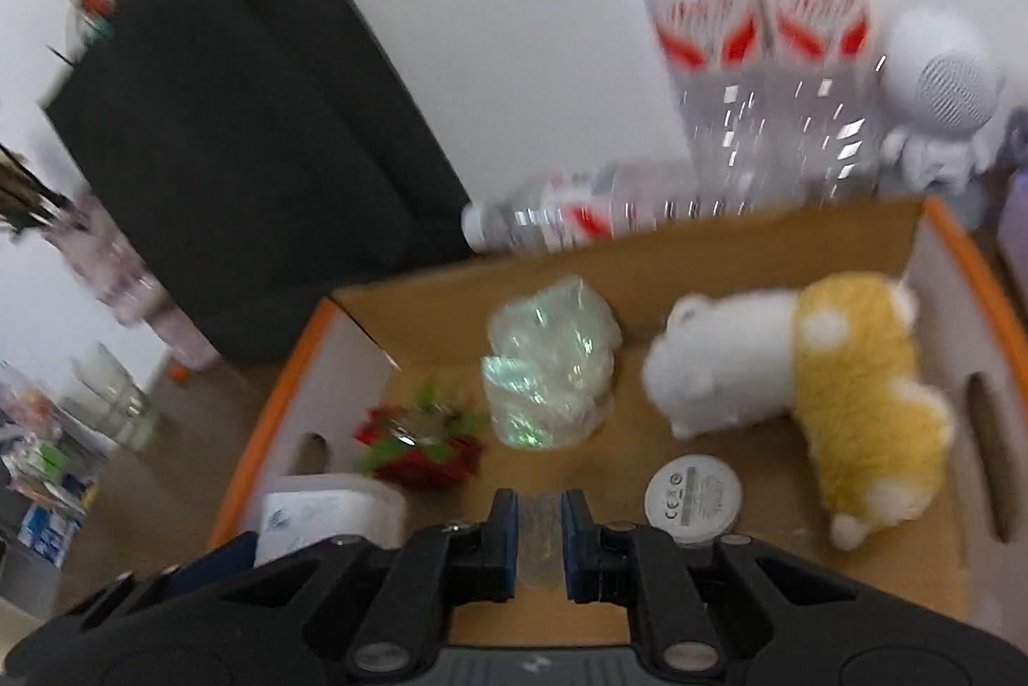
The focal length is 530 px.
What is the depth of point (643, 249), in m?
0.232
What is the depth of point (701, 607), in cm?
6.8
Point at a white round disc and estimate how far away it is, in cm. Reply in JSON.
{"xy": [693, 495], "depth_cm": 20.7}
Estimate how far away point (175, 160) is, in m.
0.268
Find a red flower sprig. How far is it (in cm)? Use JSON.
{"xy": [424, 441], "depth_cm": 25.1}
